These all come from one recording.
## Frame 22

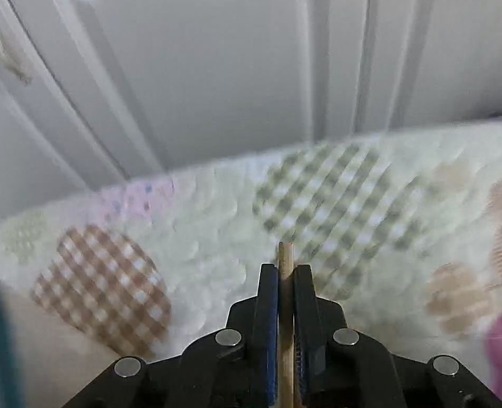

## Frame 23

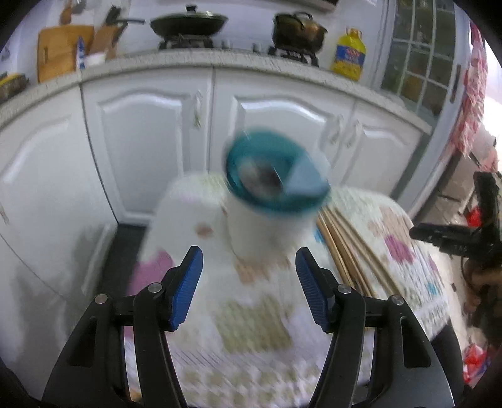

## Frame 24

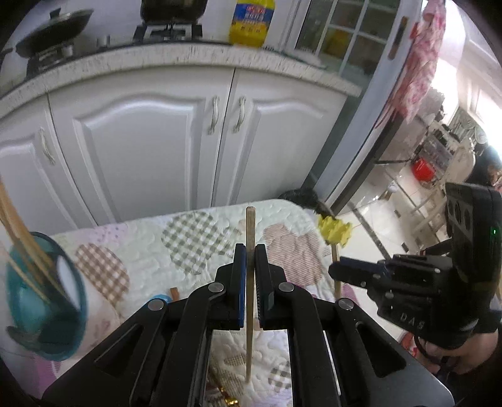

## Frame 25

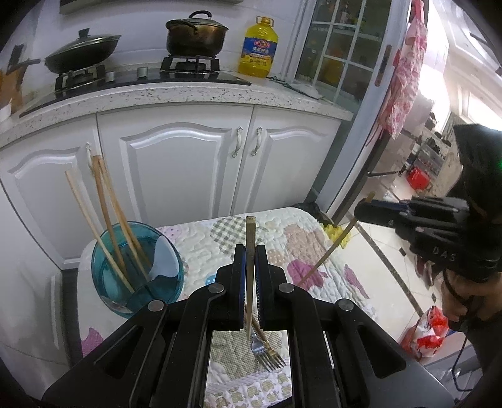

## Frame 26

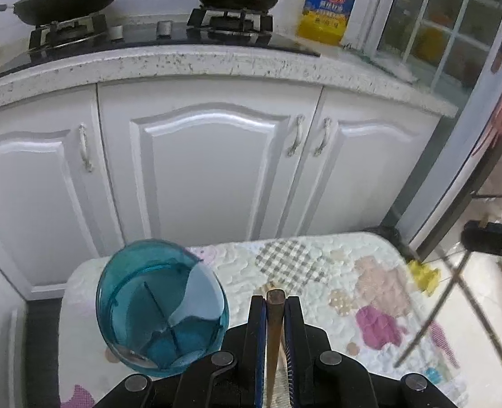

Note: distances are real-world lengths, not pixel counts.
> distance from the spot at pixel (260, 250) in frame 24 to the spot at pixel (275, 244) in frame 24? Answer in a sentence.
Between the spot at pixel (260, 250) in frame 24 and the spot at pixel (275, 244) in frame 24, the distance is 22.7 cm.
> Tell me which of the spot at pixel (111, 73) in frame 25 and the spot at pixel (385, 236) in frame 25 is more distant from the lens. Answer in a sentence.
For the spot at pixel (111, 73) in frame 25 versus the spot at pixel (385, 236) in frame 25, the deeper object is the spot at pixel (385, 236) in frame 25.
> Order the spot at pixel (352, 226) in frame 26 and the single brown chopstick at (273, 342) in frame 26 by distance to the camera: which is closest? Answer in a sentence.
For the spot at pixel (352, 226) in frame 26 versus the single brown chopstick at (273, 342) in frame 26, closer to the camera is the single brown chopstick at (273, 342) in frame 26.
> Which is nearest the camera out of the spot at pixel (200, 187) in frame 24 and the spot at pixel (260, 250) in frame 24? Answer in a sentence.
Of the spot at pixel (200, 187) in frame 24 and the spot at pixel (260, 250) in frame 24, nearest the camera position is the spot at pixel (260, 250) in frame 24.
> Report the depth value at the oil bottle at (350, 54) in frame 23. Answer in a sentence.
Along the camera's viewing axis, the oil bottle at (350, 54) in frame 23 is 66.6 cm out.
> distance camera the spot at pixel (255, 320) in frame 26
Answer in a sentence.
The camera is separated from the spot at pixel (255, 320) in frame 26 by 9.5 cm.
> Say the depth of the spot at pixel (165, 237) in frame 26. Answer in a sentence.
The distance between the camera and the spot at pixel (165, 237) in frame 26 comes out to 71.6 cm.
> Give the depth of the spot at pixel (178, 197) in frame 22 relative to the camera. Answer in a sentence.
Relative to the camera, the spot at pixel (178, 197) in frame 22 sits at a depth of 23.2 cm.
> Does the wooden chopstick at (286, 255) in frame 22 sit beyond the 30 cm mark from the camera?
No
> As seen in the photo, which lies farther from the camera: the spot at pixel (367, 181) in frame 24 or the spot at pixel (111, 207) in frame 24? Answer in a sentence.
From the camera's viewpoint, the farther of the spot at pixel (367, 181) in frame 24 and the spot at pixel (111, 207) in frame 24 is the spot at pixel (367, 181) in frame 24.
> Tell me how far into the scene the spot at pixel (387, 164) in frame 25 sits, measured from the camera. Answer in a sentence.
The spot at pixel (387, 164) in frame 25 appears at a camera distance of 101.5 cm.
